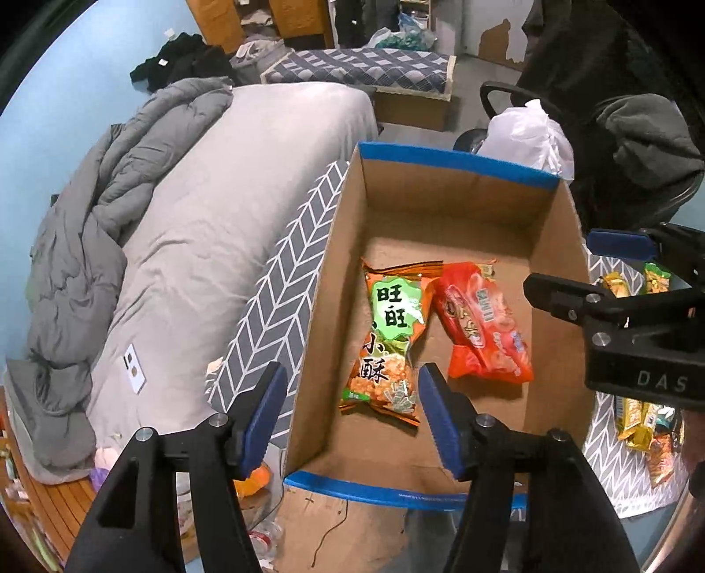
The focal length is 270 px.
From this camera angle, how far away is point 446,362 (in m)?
0.263

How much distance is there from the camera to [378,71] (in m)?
1.006

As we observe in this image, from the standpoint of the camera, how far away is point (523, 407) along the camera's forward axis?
23.2 cm

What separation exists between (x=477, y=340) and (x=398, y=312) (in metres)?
0.076

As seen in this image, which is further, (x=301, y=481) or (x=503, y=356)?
(x=503, y=356)

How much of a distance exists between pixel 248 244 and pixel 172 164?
63.4cm

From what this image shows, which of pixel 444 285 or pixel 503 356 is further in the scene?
pixel 444 285

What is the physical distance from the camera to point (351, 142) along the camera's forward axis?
862 mm

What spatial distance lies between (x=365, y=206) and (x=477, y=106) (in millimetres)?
1788

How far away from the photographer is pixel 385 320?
9.01 inches

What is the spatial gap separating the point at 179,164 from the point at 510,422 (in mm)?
1244

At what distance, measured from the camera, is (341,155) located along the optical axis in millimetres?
844

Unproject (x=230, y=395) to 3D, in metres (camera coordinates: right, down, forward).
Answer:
(-0.138, 0.110, 0.272)

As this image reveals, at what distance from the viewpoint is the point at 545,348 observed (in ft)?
0.723

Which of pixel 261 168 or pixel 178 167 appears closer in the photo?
pixel 261 168

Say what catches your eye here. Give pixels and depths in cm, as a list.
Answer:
- round logo (469,320): 23.5 cm
- rumpled grey quilt (132,185): 71.8 cm

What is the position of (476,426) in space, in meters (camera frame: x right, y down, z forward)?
(0.040, 0.041, 0.073)

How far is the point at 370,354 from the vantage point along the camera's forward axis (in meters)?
0.228
